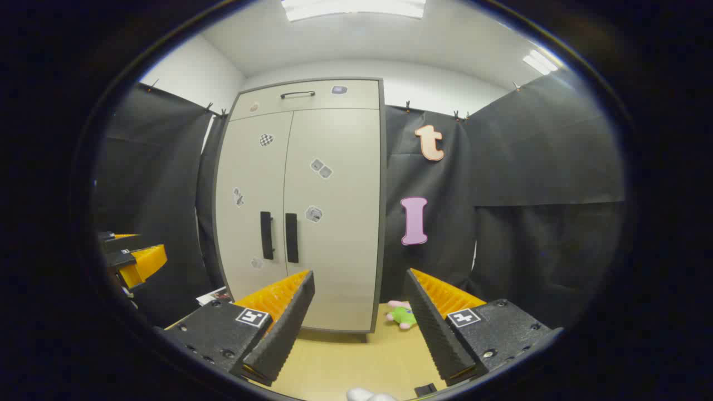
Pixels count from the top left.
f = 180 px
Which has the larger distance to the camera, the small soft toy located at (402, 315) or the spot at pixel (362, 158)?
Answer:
the small soft toy located at (402, 315)
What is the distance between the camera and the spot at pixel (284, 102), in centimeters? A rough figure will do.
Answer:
45 centimeters
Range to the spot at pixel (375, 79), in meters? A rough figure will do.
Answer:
0.47 meters
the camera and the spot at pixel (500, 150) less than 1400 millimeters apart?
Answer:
yes
